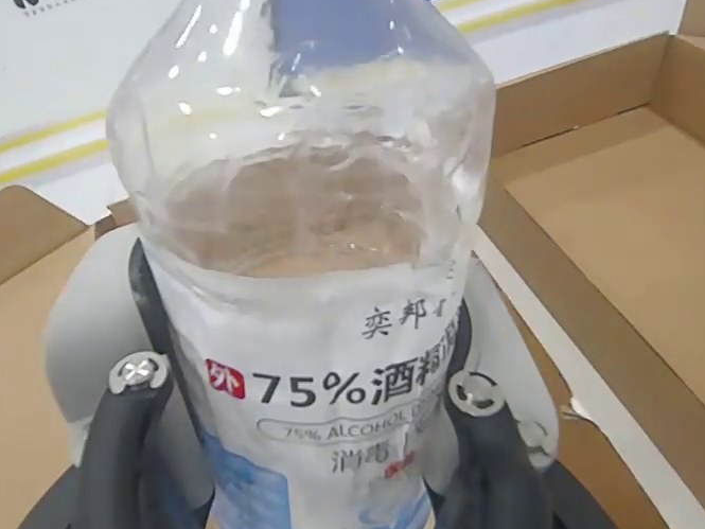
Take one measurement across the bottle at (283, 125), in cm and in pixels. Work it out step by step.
Real size ≈ 5.9 cm
Edges: (113, 100), (487, 156)
Apparent size = √((487 − 113)² + (156 − 100)²) = 378 px
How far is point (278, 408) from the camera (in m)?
0.088
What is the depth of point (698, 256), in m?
0.328
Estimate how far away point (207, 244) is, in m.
0.075
